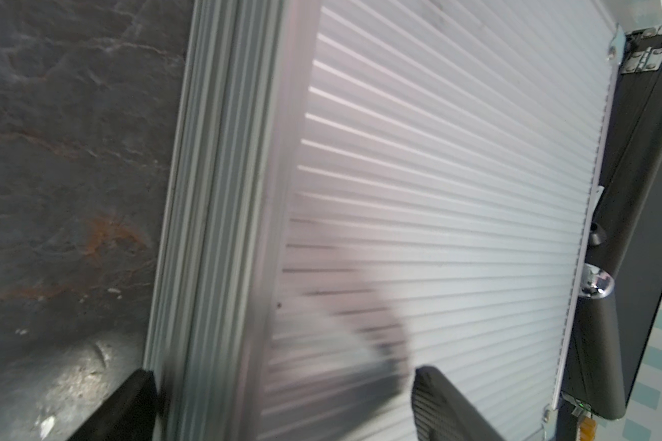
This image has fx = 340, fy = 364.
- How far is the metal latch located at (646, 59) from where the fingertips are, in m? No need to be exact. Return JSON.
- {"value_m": 0.42}
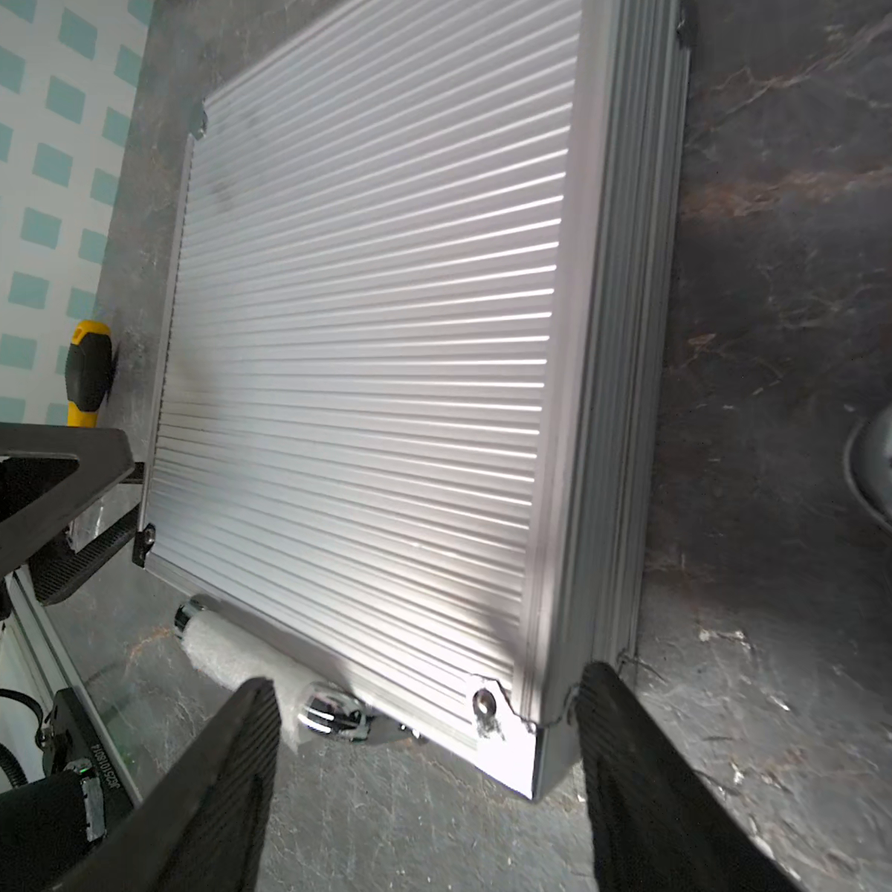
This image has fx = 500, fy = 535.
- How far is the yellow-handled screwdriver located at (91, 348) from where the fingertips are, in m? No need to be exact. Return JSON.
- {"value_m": 0.43}
